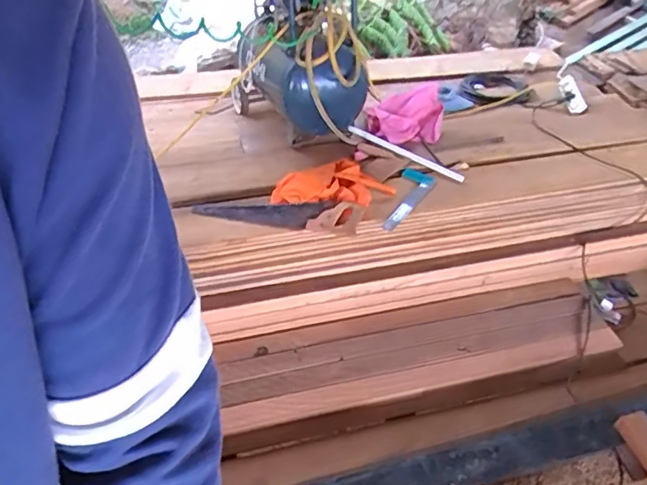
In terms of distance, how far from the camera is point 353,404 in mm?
1522

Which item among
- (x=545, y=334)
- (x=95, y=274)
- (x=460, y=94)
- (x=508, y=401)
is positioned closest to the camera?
(x=95, y=274)

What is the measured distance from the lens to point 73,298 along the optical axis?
0.237 metres

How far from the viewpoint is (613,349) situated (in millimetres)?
1595

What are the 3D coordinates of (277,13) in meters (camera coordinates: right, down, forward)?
(-0.158, -0.793, 1.838)

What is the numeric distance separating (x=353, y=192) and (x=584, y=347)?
2.800 ft

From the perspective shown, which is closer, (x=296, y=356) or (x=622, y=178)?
(x=296, y=356)

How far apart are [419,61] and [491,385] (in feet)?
5.207

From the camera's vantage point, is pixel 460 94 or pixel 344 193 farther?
pixel 460 94

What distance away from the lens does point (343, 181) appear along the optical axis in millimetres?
1639

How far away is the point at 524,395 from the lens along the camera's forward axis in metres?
1.544

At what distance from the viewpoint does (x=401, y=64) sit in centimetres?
252.9

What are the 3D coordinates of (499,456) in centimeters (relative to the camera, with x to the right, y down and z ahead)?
(43.3, 52.6, 130.6)

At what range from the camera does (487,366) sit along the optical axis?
1.620 metres

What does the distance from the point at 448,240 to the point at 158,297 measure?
1.478 metres

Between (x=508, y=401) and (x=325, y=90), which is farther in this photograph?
(x=325, y=90)

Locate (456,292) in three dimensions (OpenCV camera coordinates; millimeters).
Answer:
(434, 163, 1740)

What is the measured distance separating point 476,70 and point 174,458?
244.3 centimetres

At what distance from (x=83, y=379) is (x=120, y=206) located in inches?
3.45

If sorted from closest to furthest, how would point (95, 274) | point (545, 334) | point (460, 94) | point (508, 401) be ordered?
point (95, 274) < point (508, 401) < point (545, 334) < point (460, 94)

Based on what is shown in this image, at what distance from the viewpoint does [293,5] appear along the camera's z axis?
1.715 meters

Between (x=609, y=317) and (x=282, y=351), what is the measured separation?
108.3cm

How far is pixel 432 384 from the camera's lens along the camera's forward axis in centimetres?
156.5
